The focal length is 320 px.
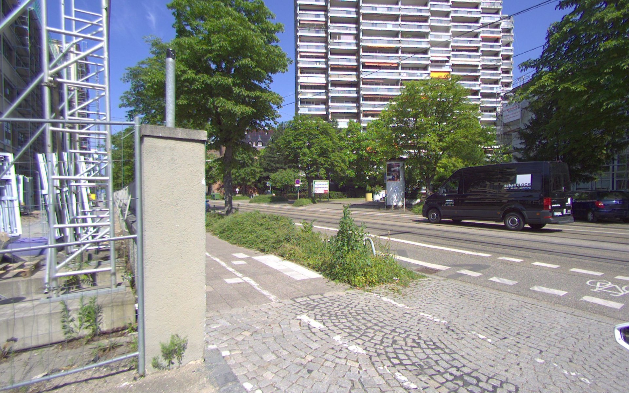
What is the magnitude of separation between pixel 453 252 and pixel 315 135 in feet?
115

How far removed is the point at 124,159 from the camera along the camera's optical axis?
8.42ft

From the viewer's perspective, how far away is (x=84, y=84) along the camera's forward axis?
3.52 m

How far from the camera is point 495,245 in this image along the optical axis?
9036 mm

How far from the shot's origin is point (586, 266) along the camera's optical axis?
263 inches

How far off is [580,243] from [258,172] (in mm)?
62080

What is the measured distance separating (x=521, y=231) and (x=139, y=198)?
1271cm

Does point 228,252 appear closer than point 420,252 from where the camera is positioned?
Yes

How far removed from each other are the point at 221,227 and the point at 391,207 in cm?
1662

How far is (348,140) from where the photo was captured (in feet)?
161

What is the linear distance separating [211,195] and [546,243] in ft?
229

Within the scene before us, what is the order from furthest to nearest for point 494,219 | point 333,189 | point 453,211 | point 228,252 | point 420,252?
point 333,189
point 453,211
point 494,219
point 420,252
point 228,252

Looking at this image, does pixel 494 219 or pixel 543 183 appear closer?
pixel 543 183

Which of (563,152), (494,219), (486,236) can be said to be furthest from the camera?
(563,152)

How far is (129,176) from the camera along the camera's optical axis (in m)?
2.57

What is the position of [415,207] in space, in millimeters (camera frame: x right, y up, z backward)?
(7072, -575, -23205)

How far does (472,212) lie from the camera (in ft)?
44.8

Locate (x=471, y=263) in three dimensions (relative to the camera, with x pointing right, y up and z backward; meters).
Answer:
(3.46, -1.39, -7.21)

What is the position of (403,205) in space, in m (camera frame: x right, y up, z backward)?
(7.72, -0.54, -28.77)

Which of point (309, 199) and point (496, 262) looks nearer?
point (496, 262)

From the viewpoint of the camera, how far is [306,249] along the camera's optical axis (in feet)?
25.7

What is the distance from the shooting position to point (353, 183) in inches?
1965

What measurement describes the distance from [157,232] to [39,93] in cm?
215
